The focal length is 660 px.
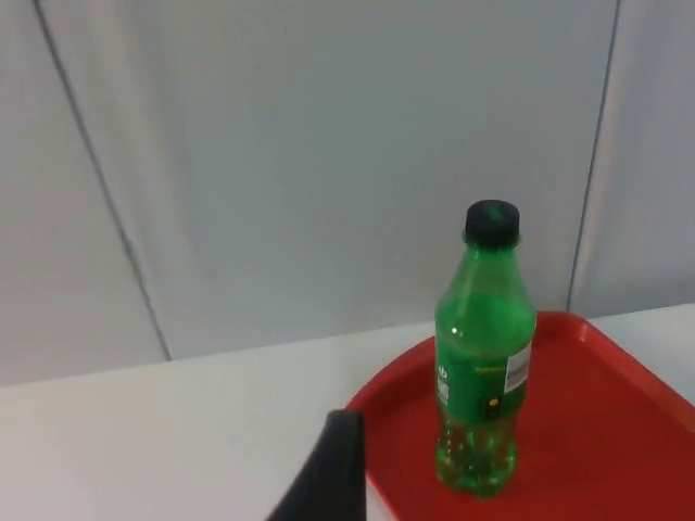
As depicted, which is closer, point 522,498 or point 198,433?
point 522,498

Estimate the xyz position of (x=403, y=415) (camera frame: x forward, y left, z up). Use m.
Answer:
(0.559, -0.043, -0.120)

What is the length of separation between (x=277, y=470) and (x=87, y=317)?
0.208m

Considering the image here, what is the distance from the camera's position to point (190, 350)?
0.615 meters

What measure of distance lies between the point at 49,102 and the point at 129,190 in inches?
3.20

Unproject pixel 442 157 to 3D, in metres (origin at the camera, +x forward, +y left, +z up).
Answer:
(0.519, -0.071, 0.089)

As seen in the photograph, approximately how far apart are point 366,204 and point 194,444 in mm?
243

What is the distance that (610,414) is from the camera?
549mm

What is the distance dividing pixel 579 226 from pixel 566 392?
14.6 cm

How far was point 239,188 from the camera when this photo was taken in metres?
0.509

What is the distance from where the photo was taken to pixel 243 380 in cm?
60.3

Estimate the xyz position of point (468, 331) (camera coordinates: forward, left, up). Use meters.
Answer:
(0.393, -0.069, -0.035)

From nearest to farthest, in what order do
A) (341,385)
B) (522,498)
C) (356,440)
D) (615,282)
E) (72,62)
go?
(356,440), (72,62), (522,498), (341,385), (615,282)

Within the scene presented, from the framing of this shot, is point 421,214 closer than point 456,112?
No

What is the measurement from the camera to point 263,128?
0.479 meters

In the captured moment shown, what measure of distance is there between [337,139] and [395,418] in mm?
234

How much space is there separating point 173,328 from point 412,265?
0.220 meters

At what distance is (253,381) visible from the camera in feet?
1.973

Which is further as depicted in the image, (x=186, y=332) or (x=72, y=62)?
(x=186, y=332)

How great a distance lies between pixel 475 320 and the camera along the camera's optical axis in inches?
15.36

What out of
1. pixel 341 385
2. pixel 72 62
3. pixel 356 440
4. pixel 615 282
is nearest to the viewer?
pixel 356 440

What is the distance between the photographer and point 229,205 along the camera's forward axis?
51.8 centimetres

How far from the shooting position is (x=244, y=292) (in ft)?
1.903
